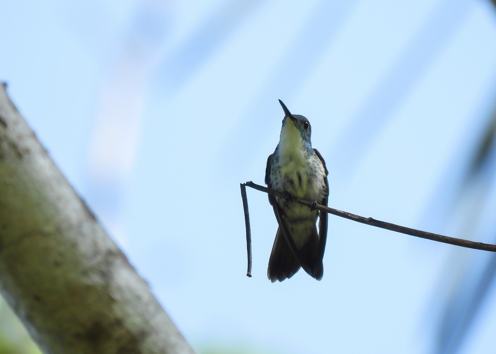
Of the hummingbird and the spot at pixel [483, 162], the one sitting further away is the hummingbird.
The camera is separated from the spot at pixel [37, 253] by 203 mm.
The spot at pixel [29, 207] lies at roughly 204 mm from the camera.
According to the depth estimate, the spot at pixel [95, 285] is 205 mm from the camera.
